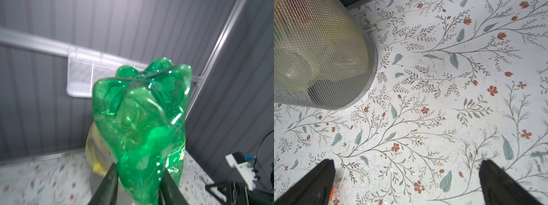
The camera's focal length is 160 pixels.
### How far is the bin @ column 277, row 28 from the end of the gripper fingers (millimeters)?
204mm

